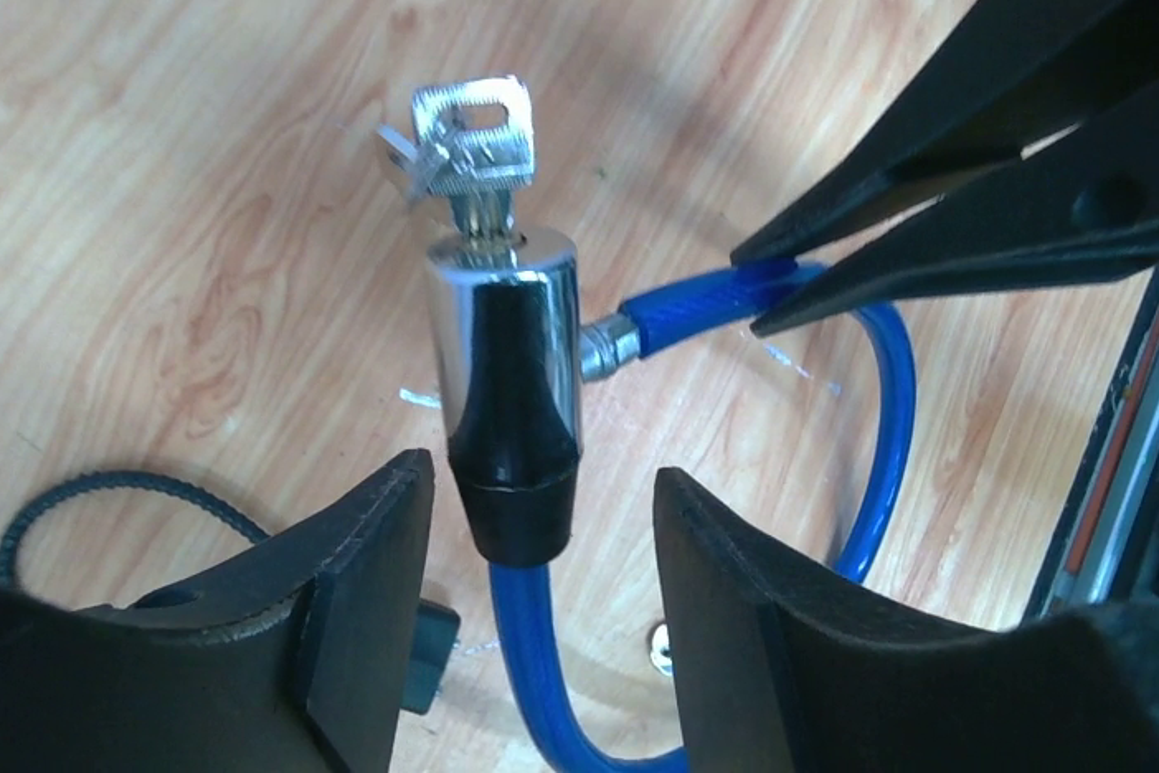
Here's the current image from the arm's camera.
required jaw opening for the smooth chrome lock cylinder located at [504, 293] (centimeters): 2.3
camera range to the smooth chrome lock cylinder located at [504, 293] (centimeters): 10.7
